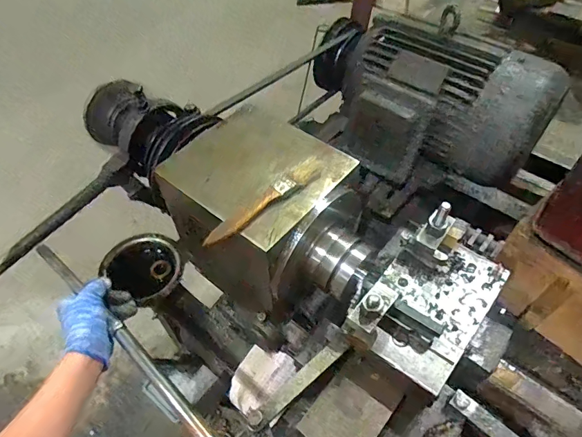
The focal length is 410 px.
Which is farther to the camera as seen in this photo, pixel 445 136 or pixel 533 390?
pixel 445 136

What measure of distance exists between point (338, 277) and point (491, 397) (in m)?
0.246

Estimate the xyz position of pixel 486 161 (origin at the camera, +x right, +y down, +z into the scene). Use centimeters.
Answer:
(28.8, -8.4, 61.1)

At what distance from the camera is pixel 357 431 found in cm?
40.7

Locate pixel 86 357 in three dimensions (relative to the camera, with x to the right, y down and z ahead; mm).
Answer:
(-229, 156, 446)

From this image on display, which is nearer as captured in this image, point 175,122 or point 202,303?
point 175,122

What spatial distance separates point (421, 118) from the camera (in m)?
0.571

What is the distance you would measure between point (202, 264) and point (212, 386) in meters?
0.204

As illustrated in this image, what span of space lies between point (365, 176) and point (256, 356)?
341 mm

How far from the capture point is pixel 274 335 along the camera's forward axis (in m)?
0.512

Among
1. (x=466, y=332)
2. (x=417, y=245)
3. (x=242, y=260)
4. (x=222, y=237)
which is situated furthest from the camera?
(x=242, y=260)

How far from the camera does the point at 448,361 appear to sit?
0.410 metres

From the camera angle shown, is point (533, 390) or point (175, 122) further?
point (175, 122)

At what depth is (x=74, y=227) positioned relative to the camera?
55.6 centimetres

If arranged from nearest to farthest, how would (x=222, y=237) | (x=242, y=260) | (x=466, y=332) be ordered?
(x=222, y=237), (x=466, y=332), (x=242, y=260)

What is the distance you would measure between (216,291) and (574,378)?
545mm

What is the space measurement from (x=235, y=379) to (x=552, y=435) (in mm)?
406

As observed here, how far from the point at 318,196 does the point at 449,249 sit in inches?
7.22

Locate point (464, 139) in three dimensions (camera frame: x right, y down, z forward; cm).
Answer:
(25.4, -11.5, 60.7)

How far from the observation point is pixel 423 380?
1.308 ft

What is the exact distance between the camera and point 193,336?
2.192 ft

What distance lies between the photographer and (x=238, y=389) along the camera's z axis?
1.985ft

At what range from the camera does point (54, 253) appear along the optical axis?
55.2 cm
